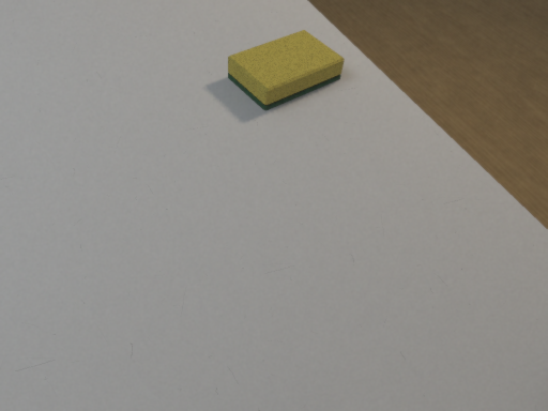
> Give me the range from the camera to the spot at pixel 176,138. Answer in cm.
41.8 cm
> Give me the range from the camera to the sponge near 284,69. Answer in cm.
45.5 cm
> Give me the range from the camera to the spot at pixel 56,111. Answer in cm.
42.8 cm
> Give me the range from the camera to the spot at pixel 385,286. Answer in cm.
33.7 cm
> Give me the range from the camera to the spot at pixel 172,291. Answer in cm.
32.1 cm
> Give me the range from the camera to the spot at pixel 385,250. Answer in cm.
35.7 cm
